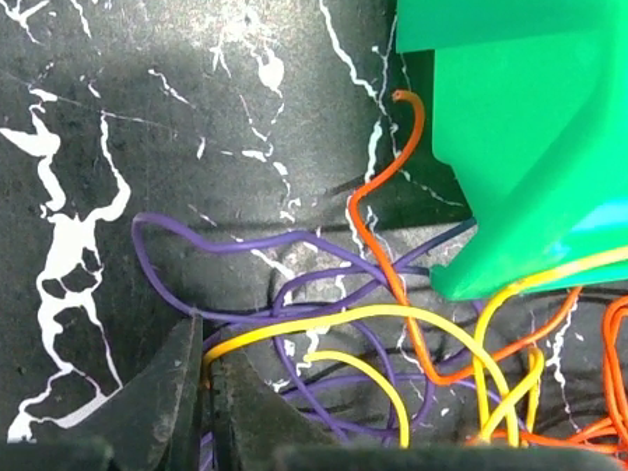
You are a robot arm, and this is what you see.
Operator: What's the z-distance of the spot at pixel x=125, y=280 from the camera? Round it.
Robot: 15 centimetres
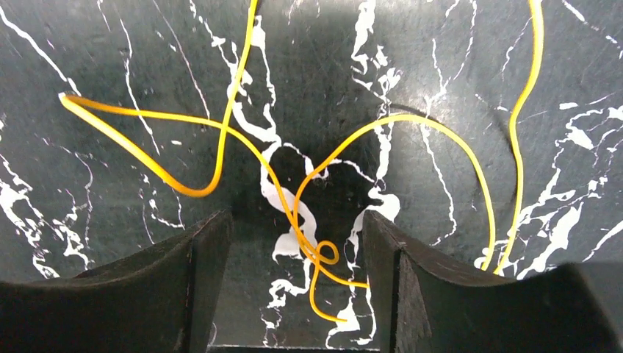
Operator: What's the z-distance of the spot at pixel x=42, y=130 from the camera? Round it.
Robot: 14 centimetres
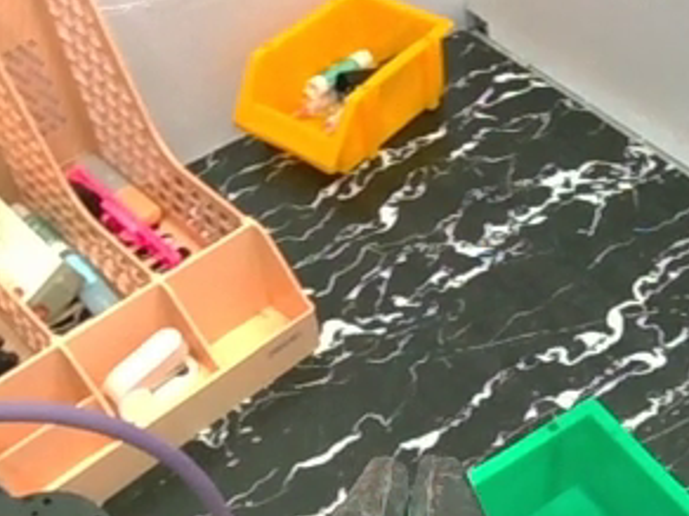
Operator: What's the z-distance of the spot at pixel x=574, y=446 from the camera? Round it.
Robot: 63 centimetres
